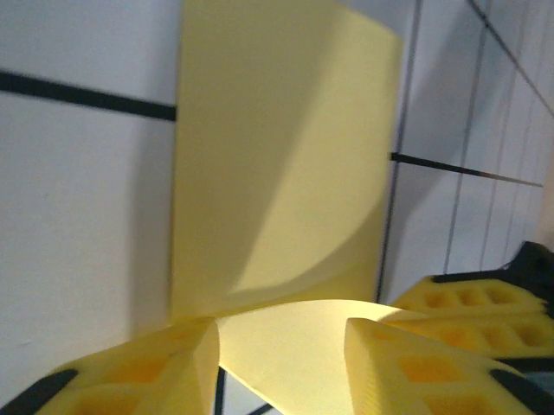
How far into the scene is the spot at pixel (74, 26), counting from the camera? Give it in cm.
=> 6.7 cm
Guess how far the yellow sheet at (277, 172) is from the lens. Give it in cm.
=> 11.3 cm
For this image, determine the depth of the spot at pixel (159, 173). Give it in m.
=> 0.084 m
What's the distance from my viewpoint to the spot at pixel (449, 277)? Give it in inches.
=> 5.8 in
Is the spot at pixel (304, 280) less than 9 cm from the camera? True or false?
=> false
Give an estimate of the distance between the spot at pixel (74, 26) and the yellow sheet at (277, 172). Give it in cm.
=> 6.6 cm
